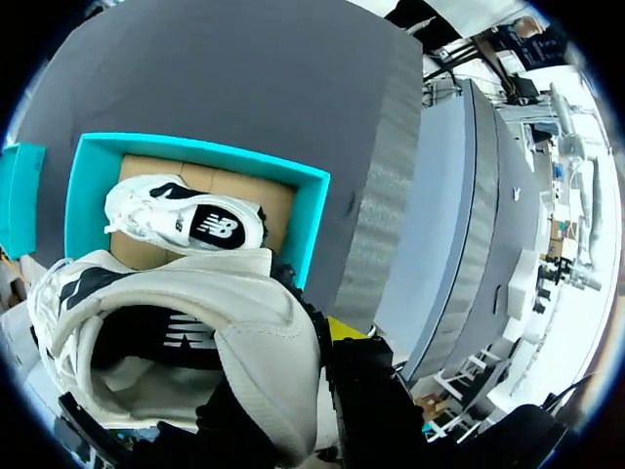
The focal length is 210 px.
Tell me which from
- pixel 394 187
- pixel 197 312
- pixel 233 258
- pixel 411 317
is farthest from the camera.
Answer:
pixel 411 317

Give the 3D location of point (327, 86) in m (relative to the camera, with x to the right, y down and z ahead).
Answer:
(0.034, -0.312, 0.336)

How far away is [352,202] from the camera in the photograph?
390 millimetres

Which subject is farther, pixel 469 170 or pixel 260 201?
pixel 469 170

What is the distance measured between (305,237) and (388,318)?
0.74m

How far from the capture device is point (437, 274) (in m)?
0.62

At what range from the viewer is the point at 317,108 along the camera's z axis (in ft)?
1.12

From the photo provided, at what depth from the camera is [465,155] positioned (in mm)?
544

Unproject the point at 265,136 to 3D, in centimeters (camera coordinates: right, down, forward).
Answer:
(-8.0, -18.1, 32.4)

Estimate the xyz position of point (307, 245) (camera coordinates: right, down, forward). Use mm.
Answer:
(-4, 7, 234)

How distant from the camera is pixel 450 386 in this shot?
5.699ft

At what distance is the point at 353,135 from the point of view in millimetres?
368

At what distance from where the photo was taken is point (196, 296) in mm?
72

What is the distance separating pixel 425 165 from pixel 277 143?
2.280 feet

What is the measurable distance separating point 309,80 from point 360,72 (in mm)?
135

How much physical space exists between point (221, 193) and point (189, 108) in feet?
0.60

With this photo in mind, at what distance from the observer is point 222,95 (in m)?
0.29

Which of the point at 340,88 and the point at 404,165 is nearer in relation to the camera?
the point at 340,88

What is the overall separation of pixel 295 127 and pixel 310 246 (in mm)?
237

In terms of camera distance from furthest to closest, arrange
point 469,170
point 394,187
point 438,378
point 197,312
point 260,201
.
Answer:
1. point 438,378
2. point 469,170
3. point 394,187
4. point 260,201
5. point 197,312

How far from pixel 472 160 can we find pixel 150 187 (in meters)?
0.87

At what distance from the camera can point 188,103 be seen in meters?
0.27
